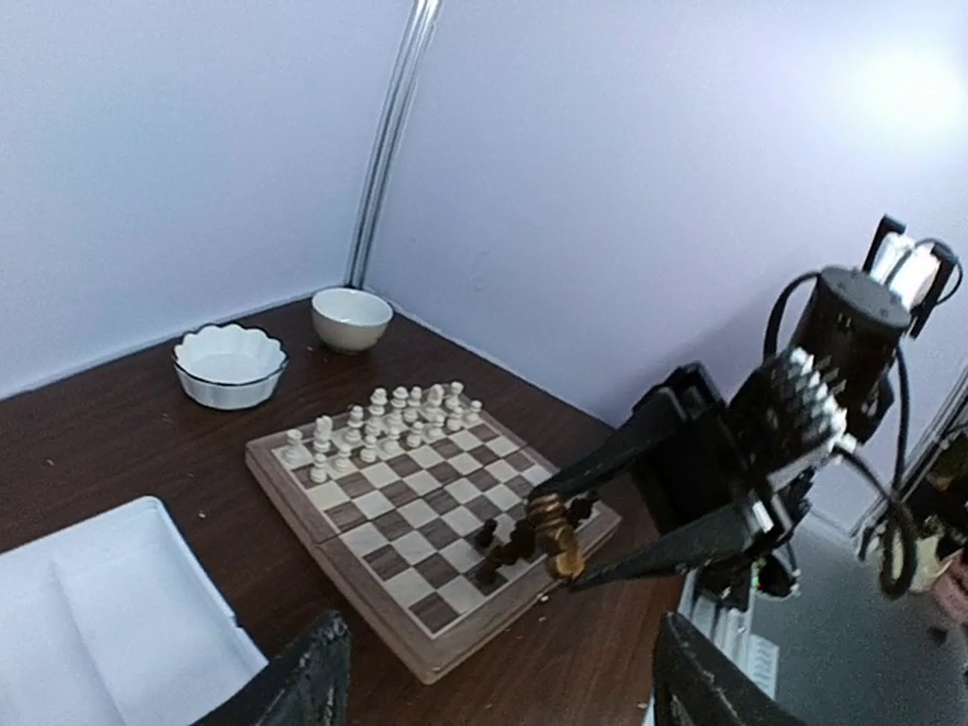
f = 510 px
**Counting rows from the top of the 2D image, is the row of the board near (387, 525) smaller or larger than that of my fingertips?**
smaller

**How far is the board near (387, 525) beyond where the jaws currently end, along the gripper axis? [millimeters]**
274 millimeters

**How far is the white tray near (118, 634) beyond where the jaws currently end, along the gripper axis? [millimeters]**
100 millimeters

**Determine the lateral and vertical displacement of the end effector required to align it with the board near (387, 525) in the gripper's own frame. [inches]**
left: 4.0 inches; down: 8.2 inches

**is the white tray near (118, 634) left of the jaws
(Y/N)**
Y

